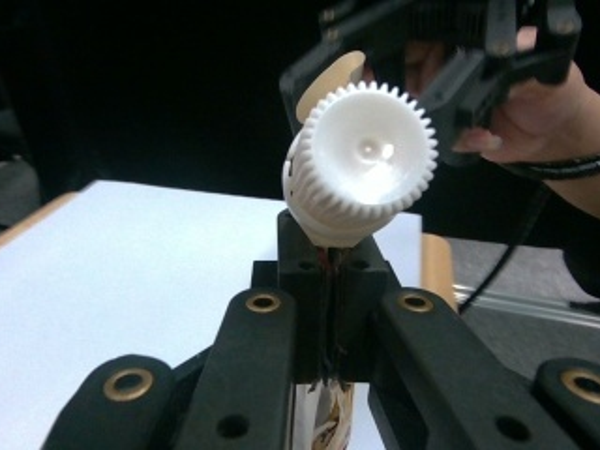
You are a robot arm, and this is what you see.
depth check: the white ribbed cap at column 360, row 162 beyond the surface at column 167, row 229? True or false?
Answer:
False.
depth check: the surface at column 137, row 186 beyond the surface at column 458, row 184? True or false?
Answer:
False.
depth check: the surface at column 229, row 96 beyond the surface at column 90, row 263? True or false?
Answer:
True.
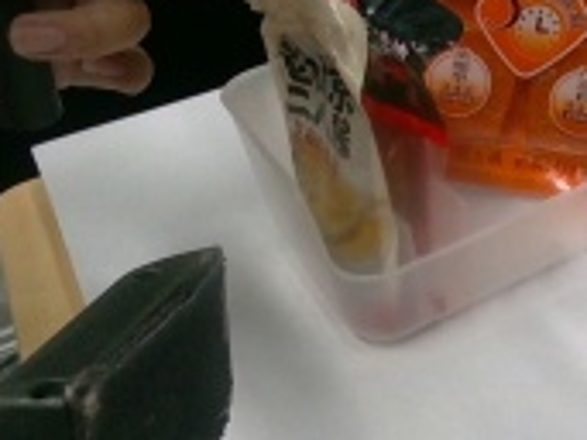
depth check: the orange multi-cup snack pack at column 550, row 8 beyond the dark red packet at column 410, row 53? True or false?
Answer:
True.
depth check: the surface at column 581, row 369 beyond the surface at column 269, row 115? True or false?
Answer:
False.
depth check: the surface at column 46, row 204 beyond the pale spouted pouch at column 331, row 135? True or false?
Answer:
True.
